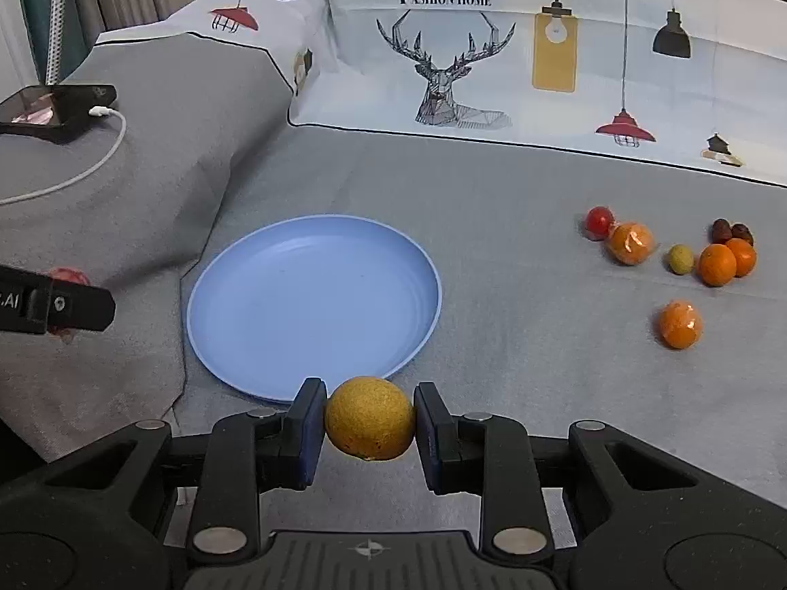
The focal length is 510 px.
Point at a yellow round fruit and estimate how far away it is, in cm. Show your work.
Location: (369, 417)
Opposite edges: (370, 376), (370, 461)
Size in the image = 461 - 376 = 85 px
Actual size ≈ 2.3 cm
Distance = focal length · actual size / size in the image = 510 · 2.3 / 85 = 13.8 cm
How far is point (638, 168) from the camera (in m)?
0.531
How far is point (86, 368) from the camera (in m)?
0.312
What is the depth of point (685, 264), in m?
0.399
